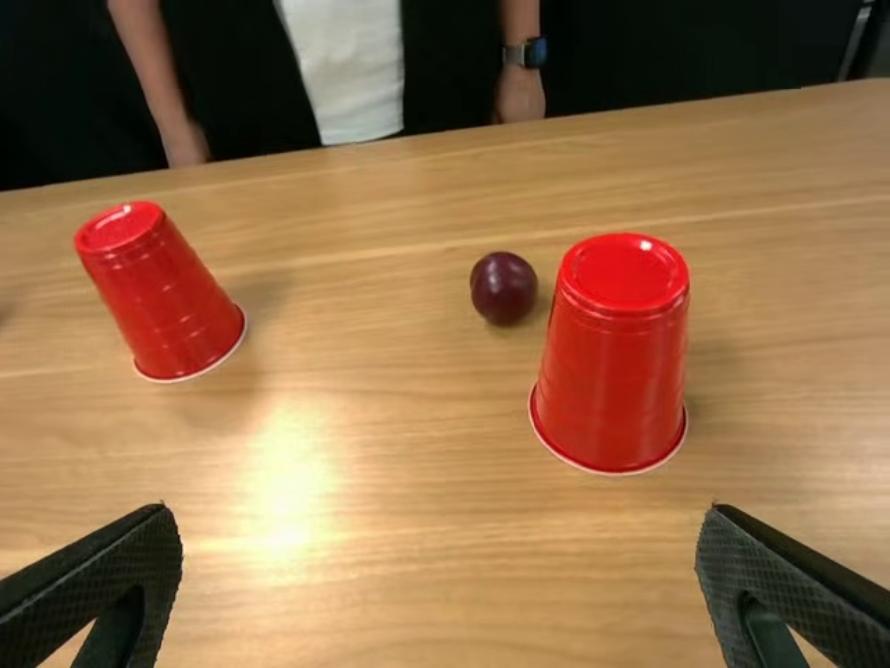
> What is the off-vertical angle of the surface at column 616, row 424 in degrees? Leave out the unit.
8
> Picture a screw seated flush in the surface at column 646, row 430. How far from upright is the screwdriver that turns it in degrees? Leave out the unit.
82
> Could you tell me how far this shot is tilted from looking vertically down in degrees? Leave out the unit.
45
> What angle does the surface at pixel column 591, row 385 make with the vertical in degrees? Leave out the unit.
7
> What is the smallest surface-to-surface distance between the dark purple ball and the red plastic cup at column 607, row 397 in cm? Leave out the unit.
6.6
